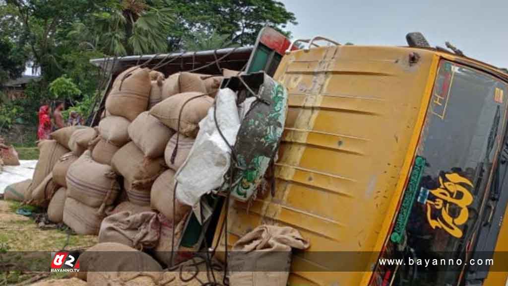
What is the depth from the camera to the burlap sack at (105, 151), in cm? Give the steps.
Edges: (108, 141), (98, 162)
True span parallel to the image plane ≈ 20.1 cm
Span in pixels = sqrt((108 - 98)^2 + (162 - 141)^2) = 23 px
Focal length ≈ 450 px
Distance from the camera = focal length * true span / span in pixels = 450 * 20.1 / 23 = 393.3 cm
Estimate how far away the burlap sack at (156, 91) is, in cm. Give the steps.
Edges: (163, 78), (149, 108)
True span parallel to the image plane ≈ 29.7 cm
Span in pixels = sqrt((163 - 149)^2 + (108 - 78)^2) = 33 px
Distance from the camera = focal length * true span / span in pixels = 450 * 29.7 / 33 = 405.0 cm
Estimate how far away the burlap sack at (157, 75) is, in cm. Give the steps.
Edges: (149, 75), (164, 75)
True span parallel to the image plane ≈ 15.0 cm
Span in pixels = 164 - 149 = 15 px
Distance from the camera = focal length * true span / span in pixels = 450 * 15.0 / 15 = 450.0 cm
